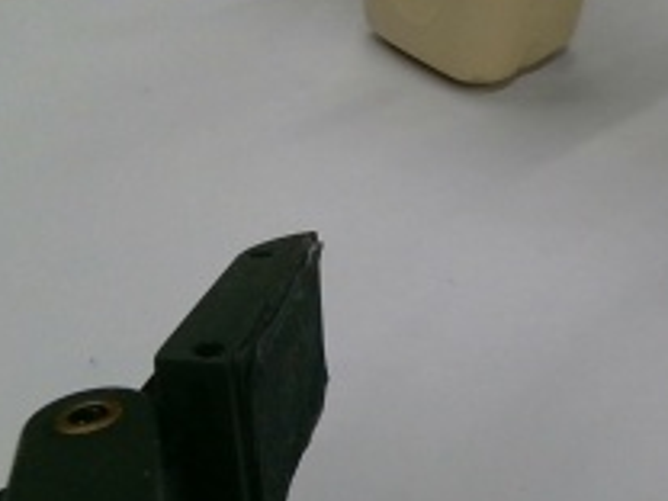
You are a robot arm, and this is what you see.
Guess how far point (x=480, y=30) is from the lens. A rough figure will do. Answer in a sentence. In this image, the depth of point (x=480, y=30) is roughly 28 cm.
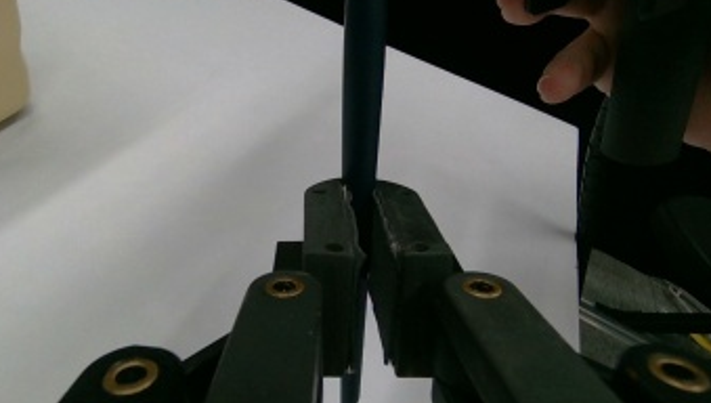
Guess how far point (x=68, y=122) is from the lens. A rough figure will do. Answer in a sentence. In this image, the depth of point (x=68, y=122) is roughly 24 cm.
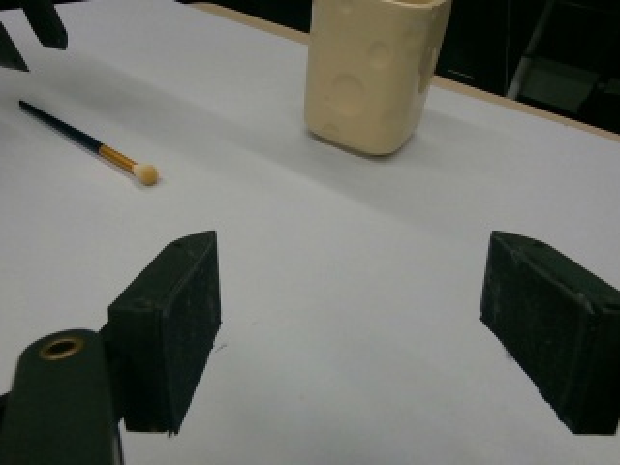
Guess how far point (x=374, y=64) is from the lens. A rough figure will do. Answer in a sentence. In this image, the depth of point (x=374, y=64) is roughly 27 cm.
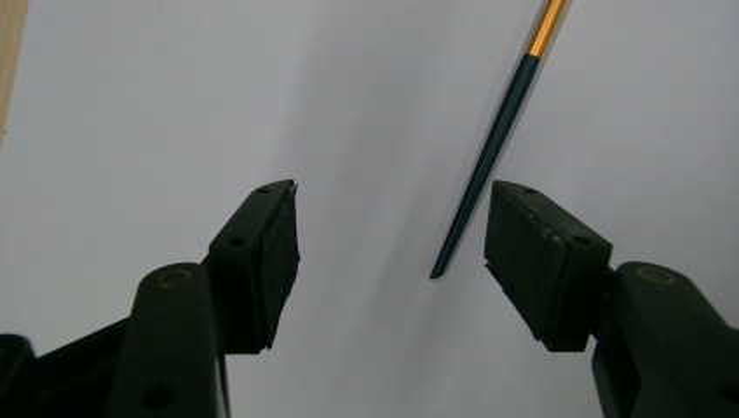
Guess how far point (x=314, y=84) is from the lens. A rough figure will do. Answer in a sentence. In this image, the depth of point (x=314, y=84) is roughly 20 cm.
